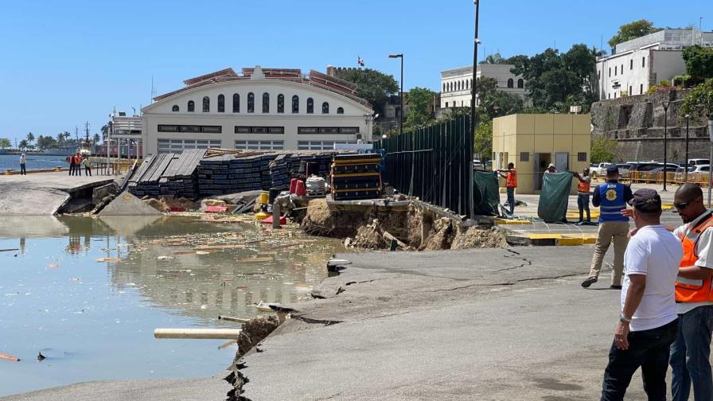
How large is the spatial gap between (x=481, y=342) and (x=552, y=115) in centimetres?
3147

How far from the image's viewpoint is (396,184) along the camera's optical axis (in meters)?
37.8

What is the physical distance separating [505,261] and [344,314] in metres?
6.07

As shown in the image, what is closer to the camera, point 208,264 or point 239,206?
point 208,264

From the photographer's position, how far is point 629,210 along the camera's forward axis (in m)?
9.47

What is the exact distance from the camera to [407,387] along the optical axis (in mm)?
7398

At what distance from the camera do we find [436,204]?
26.0m

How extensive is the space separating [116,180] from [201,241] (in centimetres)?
2419

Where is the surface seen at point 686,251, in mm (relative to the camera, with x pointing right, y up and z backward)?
(2385, -371, -6336)

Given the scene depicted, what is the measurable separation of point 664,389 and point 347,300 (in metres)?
6.82

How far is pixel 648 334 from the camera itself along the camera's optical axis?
582 centimetres

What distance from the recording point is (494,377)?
7723 millimetres

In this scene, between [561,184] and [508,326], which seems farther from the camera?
[561,184]

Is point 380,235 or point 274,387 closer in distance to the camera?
point 274,387

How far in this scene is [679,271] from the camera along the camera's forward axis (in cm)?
620

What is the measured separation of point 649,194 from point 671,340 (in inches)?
39.5

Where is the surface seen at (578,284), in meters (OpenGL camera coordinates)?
(3.46, -1.31, -13.63)

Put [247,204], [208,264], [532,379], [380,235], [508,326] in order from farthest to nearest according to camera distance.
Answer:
[247,204], [380,235], [208,264], [508,326], [532,379]

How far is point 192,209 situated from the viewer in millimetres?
44000

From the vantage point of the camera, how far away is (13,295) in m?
16.6

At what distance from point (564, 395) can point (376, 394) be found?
60.0 inches

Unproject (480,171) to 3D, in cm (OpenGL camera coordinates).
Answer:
(329, 77, -2327)

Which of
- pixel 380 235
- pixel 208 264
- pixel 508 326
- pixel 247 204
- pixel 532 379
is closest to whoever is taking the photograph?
pixel 532 379
